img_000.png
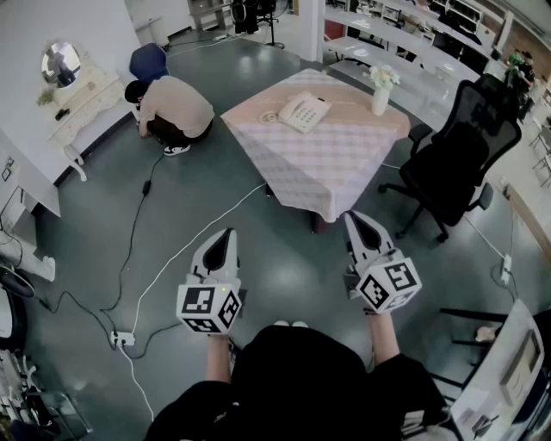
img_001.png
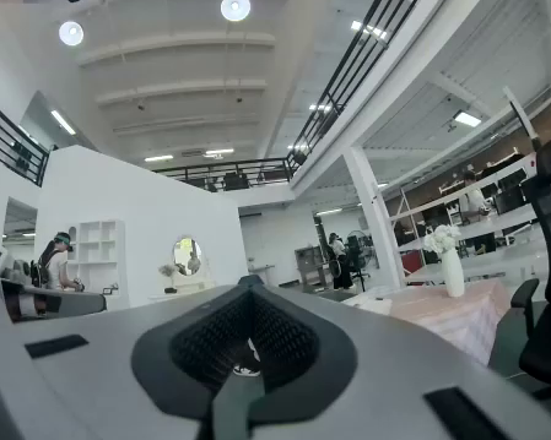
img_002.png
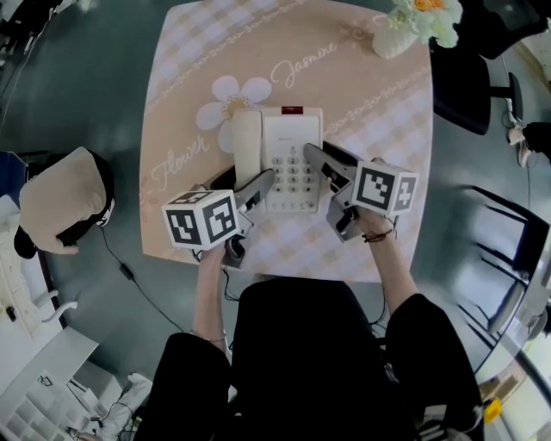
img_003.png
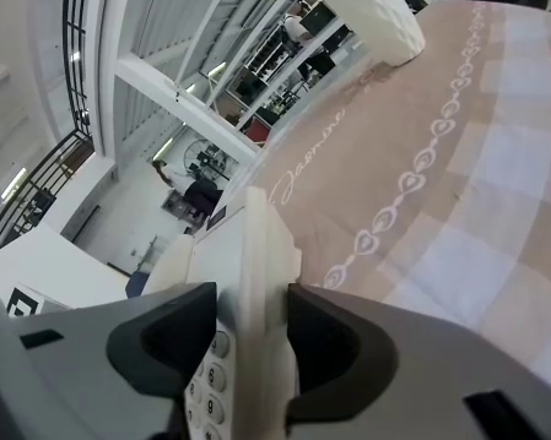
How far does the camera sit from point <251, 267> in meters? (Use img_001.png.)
Approximately 5.17 m.
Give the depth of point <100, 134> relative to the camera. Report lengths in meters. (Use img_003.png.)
Approximately 2.18 m.
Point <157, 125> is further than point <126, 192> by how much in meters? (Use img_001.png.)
Approximately 2.50 m.
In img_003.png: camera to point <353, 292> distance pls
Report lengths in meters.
Approximately 0.11 m.
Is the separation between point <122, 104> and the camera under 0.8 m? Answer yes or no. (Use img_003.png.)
No.
